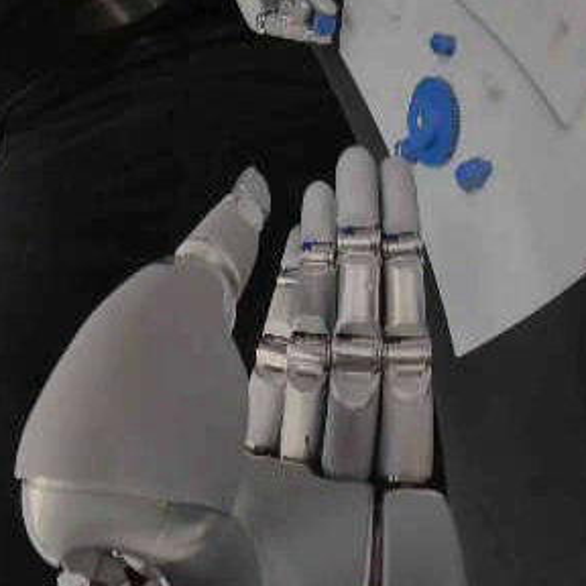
1. So how far away from us is the spot at pixel (53, 153) in this picture? Answer in cm. Just the number.
85.4
2. Which object, the spot at pixel (108, 60) or the spot at pixel (92, 163), has more distance to the camera?
spot at pixel (108, 60)
3. I want to know how far the spot at pixel (110, 249) is from the spot at pixel (60, 289). Answer in cm. Just the number.
20.3
4. Estimate, in the real 3D scene, the distance from the spot at pixel (108, 60) to the spot at pixel (192, 206). Answer in cm. Just the number.
107.3
5. i need the depth for the spot at pixel (60, 289)
Answer in cm. Just the number.
64.1
6. Guess how far the spot at pixel (110, 249) is from the lens. Answer in cm. Just the number.
70.5
